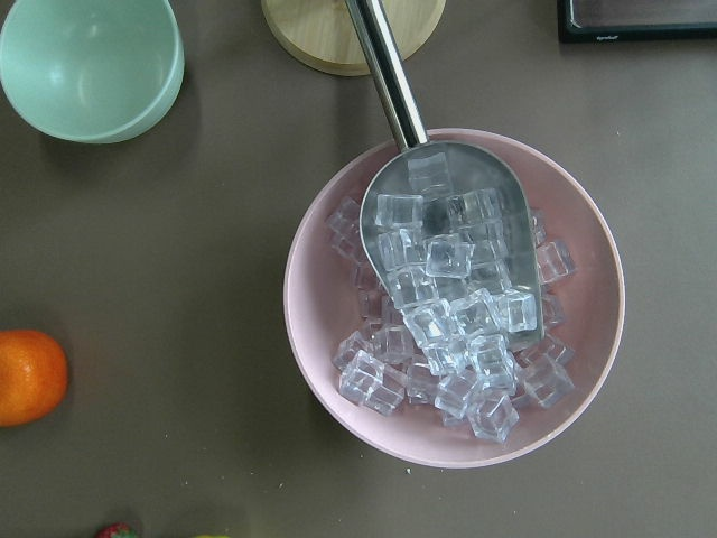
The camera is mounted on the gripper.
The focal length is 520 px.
**Question:** Where along the depth axis is the spot at pixel <220, 423>, counting from the camera (cm)?
**Answer:** About 40.2 cm.

**Question:** Estimate the distance that separates the spot at pixel <221, 458> and the spot at pixel <220, 423>. In cm, please.
**Answer:** Best guess: 2.7 cm.

**Question:** depth of the spot at pixel <653, 145>
In cm, please.
**Answer:** About 39.7 cm.

**Question:** I want to know how far the spot at pixel <122, 443> is from the camera. In cm, please.
**Answer:** Depth: 40.6 cm.

**Question:** How much more depth does the spot at pixel <597, 130> have than the spot at pixel <415, 456> (cm)?
**Answer:** Looks like 10.0 cm.

**Question:** Work out how far the spot at pixel <221, 458> is from the camera's viewpoint. In cm, please.
**Answer:** The spot at pixel <221, 458> sits about 40.1 cm away.

**Question:** In this picture, how far from the camera is the spot at pixel <56, 68> (cm)?
**Answer:** About 40.6 cm.

